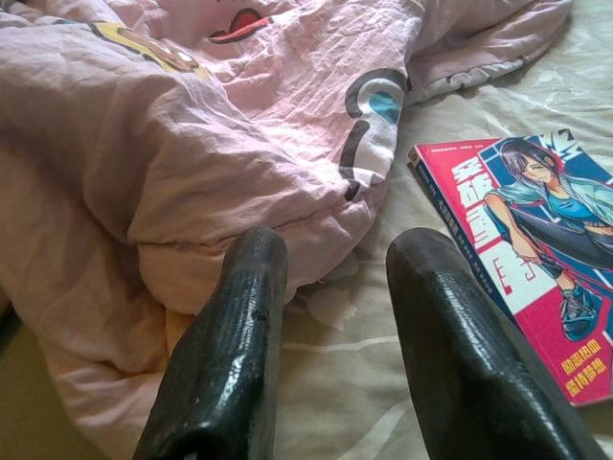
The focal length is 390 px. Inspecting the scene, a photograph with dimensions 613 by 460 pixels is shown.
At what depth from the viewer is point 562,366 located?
0.685ft

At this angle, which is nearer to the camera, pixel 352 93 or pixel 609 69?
pixel 352 93

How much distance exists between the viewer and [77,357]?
0.18m

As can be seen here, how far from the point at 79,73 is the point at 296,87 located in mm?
183

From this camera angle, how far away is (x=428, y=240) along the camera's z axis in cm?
9.1

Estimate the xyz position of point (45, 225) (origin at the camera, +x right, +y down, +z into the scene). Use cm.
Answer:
(-12.7, -0.3, 18.6)

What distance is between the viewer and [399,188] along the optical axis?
30.7 cm

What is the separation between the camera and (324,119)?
11.54 inches

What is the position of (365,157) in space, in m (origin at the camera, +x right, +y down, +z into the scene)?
(0.040, -0.051, 0.264)

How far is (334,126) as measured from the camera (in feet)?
0.93

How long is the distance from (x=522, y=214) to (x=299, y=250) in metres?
0.18

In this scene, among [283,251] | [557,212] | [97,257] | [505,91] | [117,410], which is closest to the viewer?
[283,251]

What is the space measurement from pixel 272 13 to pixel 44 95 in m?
0.28

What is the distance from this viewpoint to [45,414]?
19.7cm

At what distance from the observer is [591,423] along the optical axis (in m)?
0.20

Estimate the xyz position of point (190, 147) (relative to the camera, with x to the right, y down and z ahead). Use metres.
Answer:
(-0.054, -0.039, 0.176)

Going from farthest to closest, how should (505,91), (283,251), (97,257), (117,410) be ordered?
(505,91) → (97,257) → (117,410) → (283,251)

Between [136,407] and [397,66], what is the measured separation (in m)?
0.28

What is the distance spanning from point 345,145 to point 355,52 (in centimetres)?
9.3

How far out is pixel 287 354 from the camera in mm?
219

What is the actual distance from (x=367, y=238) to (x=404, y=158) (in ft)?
0.31

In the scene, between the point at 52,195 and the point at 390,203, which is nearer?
the point at 52,195

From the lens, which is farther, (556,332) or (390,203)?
(390,203)
